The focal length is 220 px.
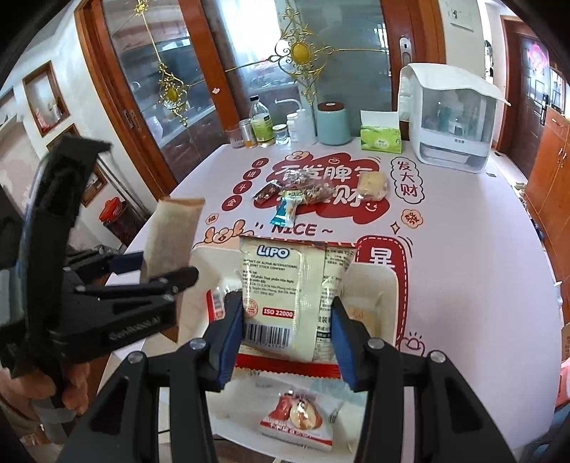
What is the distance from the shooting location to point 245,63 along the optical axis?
0.575 metres

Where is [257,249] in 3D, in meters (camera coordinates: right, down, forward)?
(-0.015, 0.002, 0.112)

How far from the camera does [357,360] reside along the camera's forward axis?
0.229 feet

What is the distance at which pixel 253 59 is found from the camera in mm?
558

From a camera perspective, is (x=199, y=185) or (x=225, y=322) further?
(x=199, y=185)

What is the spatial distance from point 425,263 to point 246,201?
16.93 inches

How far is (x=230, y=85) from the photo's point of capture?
0.660m

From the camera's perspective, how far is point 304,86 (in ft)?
1.991

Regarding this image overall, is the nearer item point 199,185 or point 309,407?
point 309,407

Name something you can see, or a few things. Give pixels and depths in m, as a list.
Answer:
- pale blue round jar (333, 123): 0.586 m
- green tissue box (379, 141): 0.549 m

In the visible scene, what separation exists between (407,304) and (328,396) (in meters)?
0.186

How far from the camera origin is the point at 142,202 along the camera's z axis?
4.665ft

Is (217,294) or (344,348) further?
(217,294)

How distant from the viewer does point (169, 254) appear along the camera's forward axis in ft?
0.537

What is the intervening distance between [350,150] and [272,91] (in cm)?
37.0

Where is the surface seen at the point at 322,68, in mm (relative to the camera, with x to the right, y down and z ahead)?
(119, -582, 535)

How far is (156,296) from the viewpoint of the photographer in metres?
0.118
